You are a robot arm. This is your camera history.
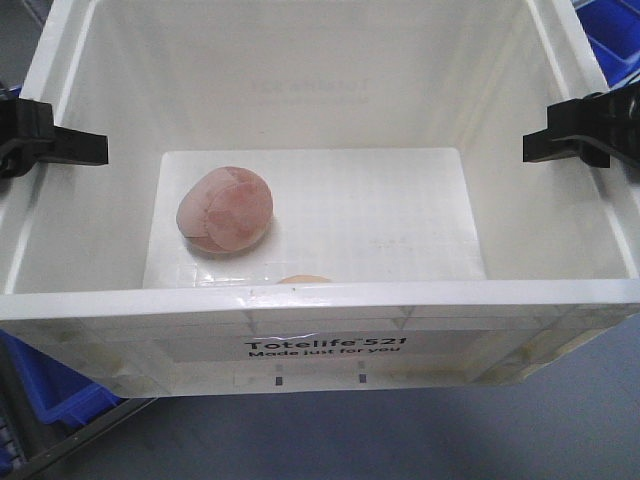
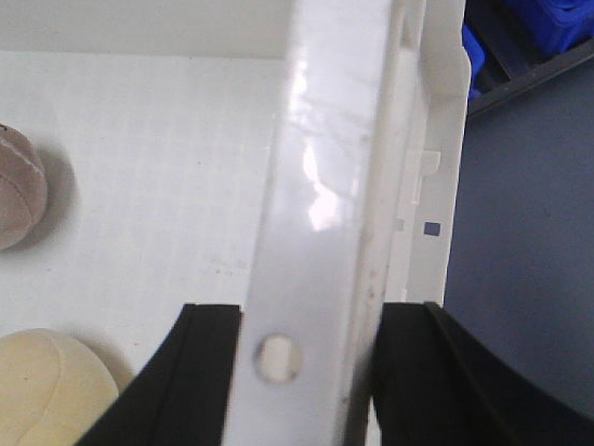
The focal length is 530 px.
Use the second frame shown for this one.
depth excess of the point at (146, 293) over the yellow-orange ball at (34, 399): 5.5cm.
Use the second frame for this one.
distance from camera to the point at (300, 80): 7.8cm.
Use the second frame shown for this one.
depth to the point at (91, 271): 35.1cm.
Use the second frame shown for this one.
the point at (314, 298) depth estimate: 7.3cm.
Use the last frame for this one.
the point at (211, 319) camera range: 10.0cm.
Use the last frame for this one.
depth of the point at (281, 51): 31.2cm.
